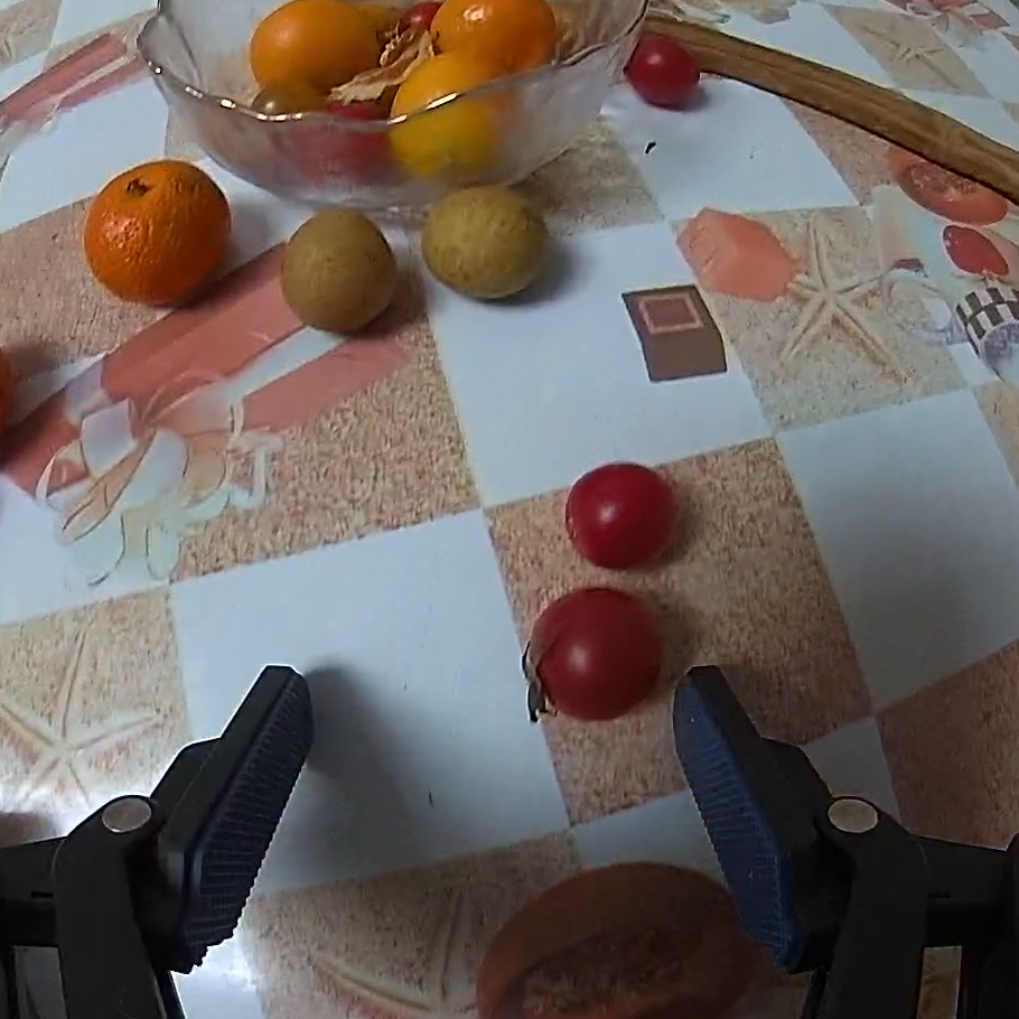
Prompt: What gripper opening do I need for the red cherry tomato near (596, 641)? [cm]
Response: ~2.2 cm

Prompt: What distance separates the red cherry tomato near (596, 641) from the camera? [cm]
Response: ~11.0 cm

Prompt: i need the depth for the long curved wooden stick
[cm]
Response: ~17.8 cm

